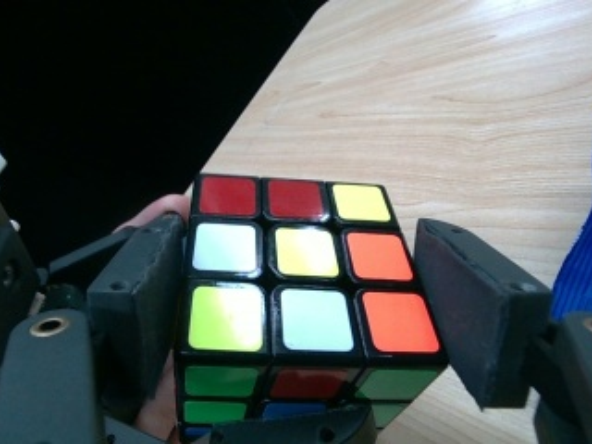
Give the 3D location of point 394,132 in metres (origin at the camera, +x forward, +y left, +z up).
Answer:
(0.307, -0.073, 0.067)

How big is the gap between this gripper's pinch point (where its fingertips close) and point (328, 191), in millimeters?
18

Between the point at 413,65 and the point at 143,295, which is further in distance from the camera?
the point at 413,65

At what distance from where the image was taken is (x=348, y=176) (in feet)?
1.01

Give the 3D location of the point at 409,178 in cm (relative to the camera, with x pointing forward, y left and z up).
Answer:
(26.9, -7.4, 2.8)

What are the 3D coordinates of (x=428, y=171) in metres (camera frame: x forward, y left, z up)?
(0.264, -0.084, 0.033)

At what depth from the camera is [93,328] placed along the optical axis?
0.07m

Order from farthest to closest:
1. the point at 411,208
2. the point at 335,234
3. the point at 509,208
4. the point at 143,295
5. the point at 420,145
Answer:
the point at 420,145 → the point at 411,208 → the point at 509,208 → the point at 335,234 → the point at 143,295

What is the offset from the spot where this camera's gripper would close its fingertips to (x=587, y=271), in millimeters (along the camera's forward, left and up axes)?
(31, -99, -10)

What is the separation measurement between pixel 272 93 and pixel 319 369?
463mm

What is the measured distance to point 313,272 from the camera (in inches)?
3.54

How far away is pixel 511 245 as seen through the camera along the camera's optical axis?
20.2cm

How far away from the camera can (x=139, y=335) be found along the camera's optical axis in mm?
66

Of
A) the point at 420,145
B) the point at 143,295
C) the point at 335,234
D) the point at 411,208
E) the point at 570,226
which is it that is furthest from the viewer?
the point at 420,145

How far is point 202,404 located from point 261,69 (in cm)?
123.8

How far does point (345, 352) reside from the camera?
78 mm

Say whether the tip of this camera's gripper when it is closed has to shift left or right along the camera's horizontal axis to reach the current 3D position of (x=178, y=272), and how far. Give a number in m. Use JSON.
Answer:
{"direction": "left", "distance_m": 0.027}

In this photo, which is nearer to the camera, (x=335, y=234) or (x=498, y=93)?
(x=335, y=234)

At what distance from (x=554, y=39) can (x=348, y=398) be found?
0.28m

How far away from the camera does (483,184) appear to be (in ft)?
0.76

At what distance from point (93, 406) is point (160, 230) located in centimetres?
4.4

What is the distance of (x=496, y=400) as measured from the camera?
7.3 centimetres

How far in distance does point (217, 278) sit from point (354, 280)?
0.03 metres

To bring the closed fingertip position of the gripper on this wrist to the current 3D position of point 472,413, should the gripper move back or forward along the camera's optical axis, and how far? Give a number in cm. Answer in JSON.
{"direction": "forward", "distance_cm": 5.5}

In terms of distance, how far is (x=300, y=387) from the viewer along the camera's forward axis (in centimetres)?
8.3

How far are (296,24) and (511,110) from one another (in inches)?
47.08
